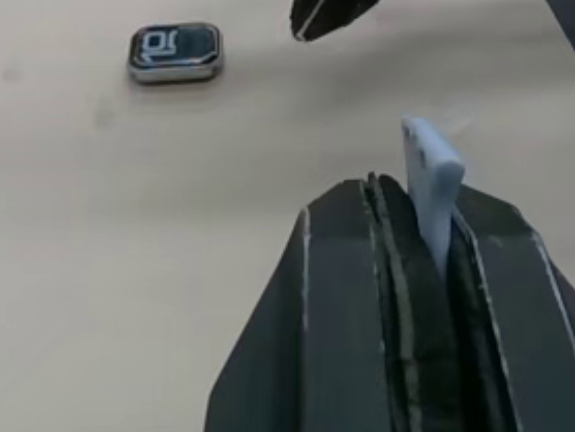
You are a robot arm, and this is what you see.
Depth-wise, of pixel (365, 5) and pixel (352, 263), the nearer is pixel (352, 263).
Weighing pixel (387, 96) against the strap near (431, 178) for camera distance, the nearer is the strap near (431, 178).
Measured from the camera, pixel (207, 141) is 0.303 m away.
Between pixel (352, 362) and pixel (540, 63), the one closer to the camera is pixel (352, 362).
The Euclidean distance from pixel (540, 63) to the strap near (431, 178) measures 0.279 m.
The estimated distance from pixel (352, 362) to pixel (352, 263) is 0.012 m.
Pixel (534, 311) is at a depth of 0.067 m.
